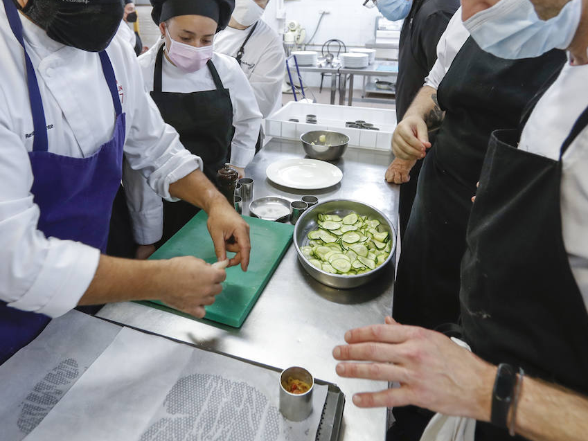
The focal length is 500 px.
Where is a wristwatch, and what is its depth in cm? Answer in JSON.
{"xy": [503, 395], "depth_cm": 43.5}
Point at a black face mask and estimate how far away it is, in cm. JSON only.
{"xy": [72, 12], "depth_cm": 56.4}
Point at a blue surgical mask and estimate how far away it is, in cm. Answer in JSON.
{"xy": [524, 21], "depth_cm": 49.2}
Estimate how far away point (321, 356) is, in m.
0.570
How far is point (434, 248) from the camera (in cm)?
90.3
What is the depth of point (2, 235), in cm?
48.8
